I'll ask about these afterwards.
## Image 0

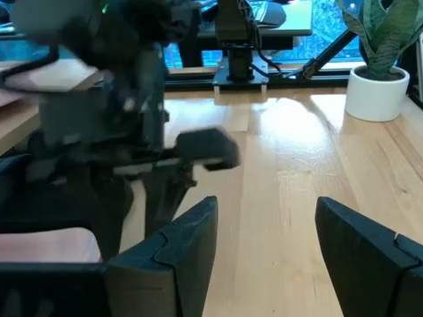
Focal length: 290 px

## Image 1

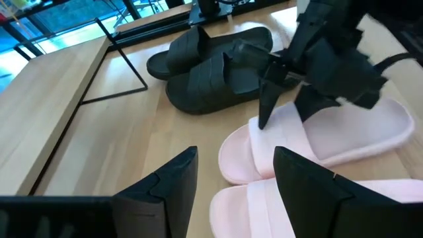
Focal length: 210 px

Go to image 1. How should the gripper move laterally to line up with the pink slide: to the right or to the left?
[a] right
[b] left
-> [a]
